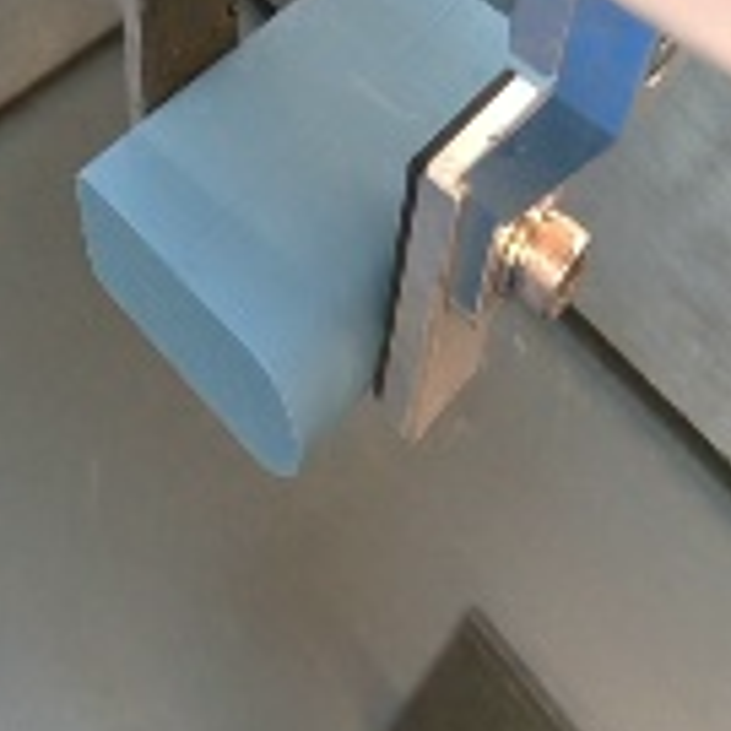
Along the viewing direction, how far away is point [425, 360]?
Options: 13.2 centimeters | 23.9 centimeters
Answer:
13.2 centimeters
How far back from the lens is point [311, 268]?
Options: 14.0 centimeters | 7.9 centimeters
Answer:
14.0 centimeters
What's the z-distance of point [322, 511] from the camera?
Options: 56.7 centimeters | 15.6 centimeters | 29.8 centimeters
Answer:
29.8 centimeters
